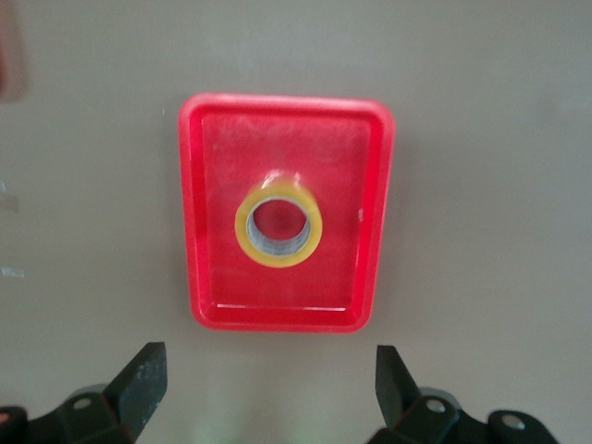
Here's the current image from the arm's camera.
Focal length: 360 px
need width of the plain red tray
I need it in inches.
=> 10.5 inches
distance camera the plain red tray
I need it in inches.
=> 18.6 inches
